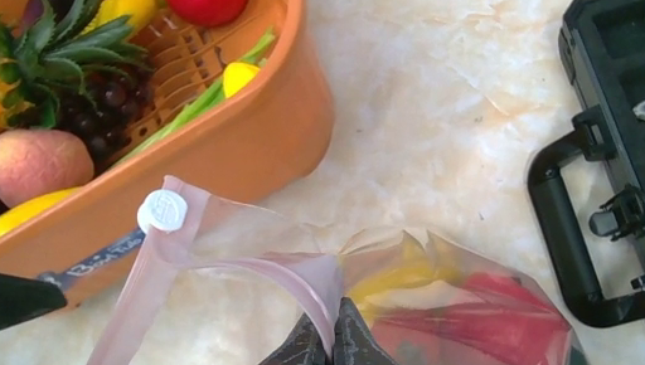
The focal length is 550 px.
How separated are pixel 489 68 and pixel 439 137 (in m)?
0.07

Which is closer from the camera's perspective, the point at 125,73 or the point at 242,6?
the point at 125,73

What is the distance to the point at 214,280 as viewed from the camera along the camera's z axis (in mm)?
467

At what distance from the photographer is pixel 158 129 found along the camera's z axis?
0.51 metres

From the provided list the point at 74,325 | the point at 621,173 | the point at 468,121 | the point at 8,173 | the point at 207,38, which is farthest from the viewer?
the point at 207,38

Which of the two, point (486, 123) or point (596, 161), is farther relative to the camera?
point (486, 123)

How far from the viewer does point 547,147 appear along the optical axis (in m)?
0.40

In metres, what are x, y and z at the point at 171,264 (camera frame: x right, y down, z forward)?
(-0.051, 0.028, 0.186)

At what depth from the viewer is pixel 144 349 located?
0.46 meters

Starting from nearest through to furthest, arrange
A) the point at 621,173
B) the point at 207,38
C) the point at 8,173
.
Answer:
1. the point at 621,173
2. the point at 8,173
3. the point at 207,38

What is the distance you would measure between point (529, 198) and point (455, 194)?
5.7 centimetres

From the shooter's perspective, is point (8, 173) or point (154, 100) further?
point (154, 100)

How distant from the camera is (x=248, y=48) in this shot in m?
0.51

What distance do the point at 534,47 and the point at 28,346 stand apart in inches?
20.53

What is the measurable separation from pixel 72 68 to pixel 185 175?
150 millimetres

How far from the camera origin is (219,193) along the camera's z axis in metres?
0.41

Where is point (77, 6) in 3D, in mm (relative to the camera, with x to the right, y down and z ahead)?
(-186, -133, 435)

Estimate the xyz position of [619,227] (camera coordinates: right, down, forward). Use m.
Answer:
(0.202, 0.030, 0.360)

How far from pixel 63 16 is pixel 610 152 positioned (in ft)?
1.45

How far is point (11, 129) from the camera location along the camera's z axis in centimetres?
42.7

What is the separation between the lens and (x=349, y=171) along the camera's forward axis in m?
0.47

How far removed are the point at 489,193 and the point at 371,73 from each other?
15.3 centimetres

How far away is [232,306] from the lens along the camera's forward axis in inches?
17.89
